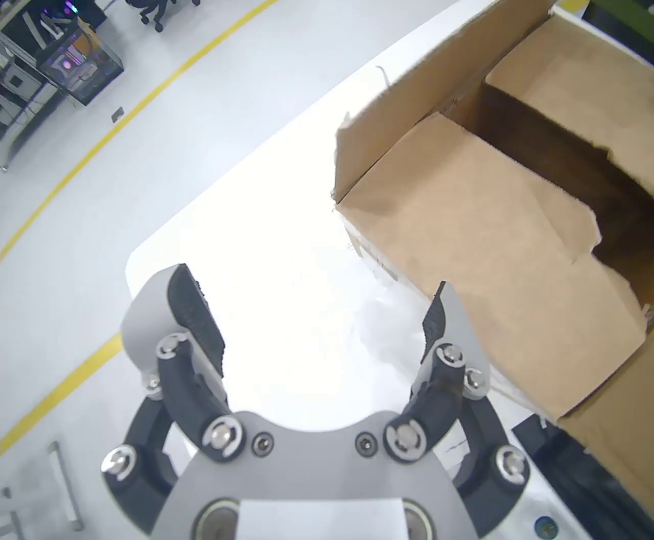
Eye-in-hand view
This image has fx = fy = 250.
Q1. Tell me the distance from the camera to point x=375, y=25.
A) 2.32 metres
B) 0.70 metres
C) 0.39 metres
D) 1.28 metres
A1. D

Q2. is point x=289, y=103 further away than 2 metres from cam
A) Yes
B) No
A2. B

Q3. Which is more close to camera, point x=563, y=228 or point x=102, y=241?
A) point x=563, y=228
B) point x=102, y=241
A3. A

Q4. Which would the camera see as farther away: point x=409, y=168 or point x=64, y=137?
A) point x=64, y=137
B) point x=409, y=168
A4. A

